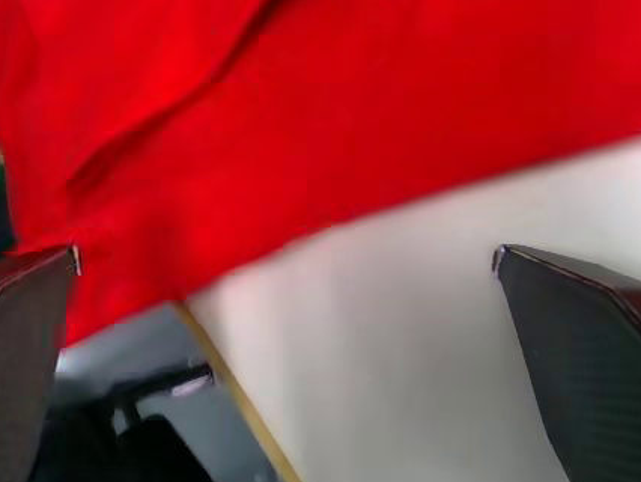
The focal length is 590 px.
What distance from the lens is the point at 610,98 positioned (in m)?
0.097

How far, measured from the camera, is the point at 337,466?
0.116 meters

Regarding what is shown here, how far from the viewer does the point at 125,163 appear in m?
0.133

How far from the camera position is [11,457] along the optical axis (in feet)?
0.239

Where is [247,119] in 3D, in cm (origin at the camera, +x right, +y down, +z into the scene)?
(-1.5, -2.6, 12.2)

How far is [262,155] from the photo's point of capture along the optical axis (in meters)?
0.119

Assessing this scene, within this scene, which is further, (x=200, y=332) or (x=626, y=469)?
(x=200, y=332)

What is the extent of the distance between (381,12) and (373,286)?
0.052 m

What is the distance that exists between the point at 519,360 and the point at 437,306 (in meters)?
0.016

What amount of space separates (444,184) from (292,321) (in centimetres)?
4.2

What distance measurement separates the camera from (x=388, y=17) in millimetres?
110

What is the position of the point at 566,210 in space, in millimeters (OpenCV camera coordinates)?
(40, -5, 101)

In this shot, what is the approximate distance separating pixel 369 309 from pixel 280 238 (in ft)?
0.075

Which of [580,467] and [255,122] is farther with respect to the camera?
[255,122]

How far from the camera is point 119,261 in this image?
12.5cm

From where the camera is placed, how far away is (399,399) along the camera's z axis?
0.111 m

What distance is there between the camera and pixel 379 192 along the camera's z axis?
11.3 cm

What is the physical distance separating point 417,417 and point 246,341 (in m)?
0.041

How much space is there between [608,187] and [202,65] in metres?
0.084

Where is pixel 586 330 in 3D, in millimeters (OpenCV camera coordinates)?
(34, 11, 80)

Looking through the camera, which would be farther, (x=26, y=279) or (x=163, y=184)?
(x=163, y=184)
